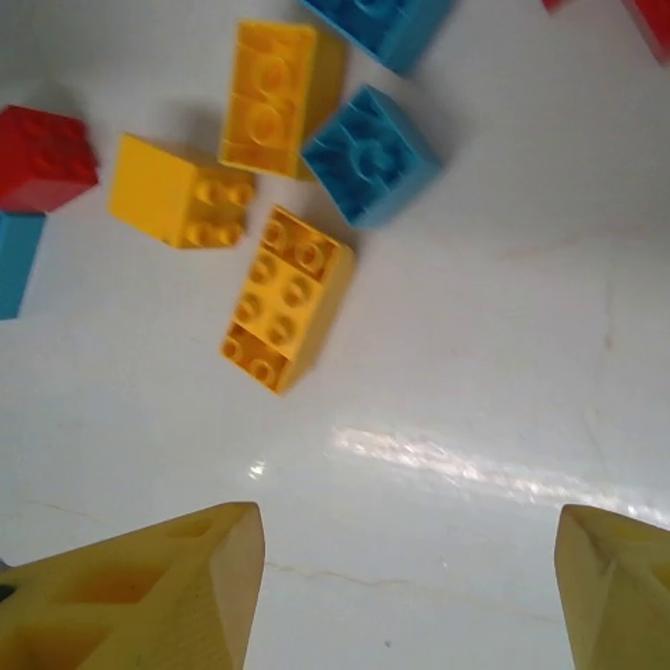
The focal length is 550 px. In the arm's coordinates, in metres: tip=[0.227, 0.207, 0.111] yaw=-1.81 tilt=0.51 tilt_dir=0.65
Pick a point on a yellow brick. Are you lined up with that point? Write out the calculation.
Yellow brick: pixel (183, 198)
Where the gripper would land: (527, 393)
Error right in the picture: about -0.117 m
Error up in the picture: about 0.065 m
Picture right, in the arm's axes = (cos(yaw), sin(yaw)) = (cos(-1.81), sin(-1.81)) = (-0.237, -0.972)
Picture up, in the arm's axes = (-sin(yaw), cos(yaw)) = (0.972, -0.237)
Move = error right * picture right + error up * picture up = -0.117 * (-0.237, -0.972) + 0.065 * (0.972, -0.237) = (0.091, 0.098) m
New position = tip + move = (0.227, 0.207) + (0.091, 0.098) = (0.318, 0.305) m
Distance to move = sqrt(0.091^2 + 0.098^2) = 0.134 m
Lined up (within 0.02 m)? 0.134 >= 0.02, so no
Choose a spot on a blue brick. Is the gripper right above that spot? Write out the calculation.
Blue brick: pixel (369, 157)
Where the gripper would land: (527, 393)
Error right in the picture: about -0.053 m
Error up in the picture: about 0.079 m
Picture right, in the arm's axes = (cos(yaw), sin(yaw)) = (cos(-1.81), sin(-1.81)) = (-0.237, -0.972)
Picture up, in the arm's axes = (-sin(yaw), cos(yaw)) = (0.972, -0.237)
Move = error right * picture right + error up * picture up = -0.053 * (-0.237, -0.972) + 0.079 * (0.972, -0.237) = (0.089, 0.033) m
New position = tip + move = (0.227, 0.207) + (0.089, 0.033) = (0.316, 0.240) m
Distance to move = sqrt(0.089^2 + 0.033^2) = 0.095 m
Lined up (within 0.02 m)? 0.095 >= 0.02, so no
